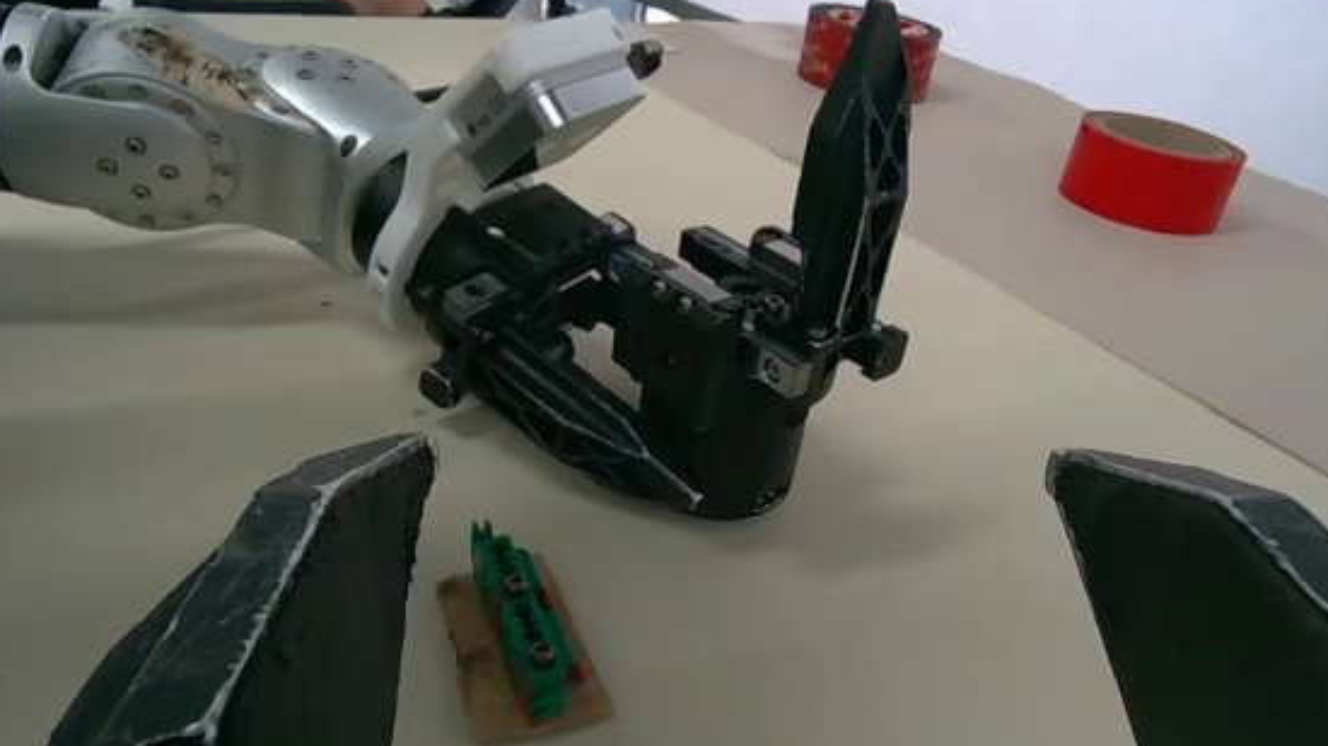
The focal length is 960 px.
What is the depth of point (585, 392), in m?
0.271
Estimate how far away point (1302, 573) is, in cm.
6.8
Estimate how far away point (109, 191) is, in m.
0.292
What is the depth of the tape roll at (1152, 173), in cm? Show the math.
Physical size: about 9.4 cm
Opposite edges: (1072, 147), (1228, 199)
Apparent size = sqrt((1228 - 1072)^2 + (199 - 147)^2) = 164 px
Depth = focal length * physical size / apparent size = 960 * 9.4 / 164 = 55.0 cm
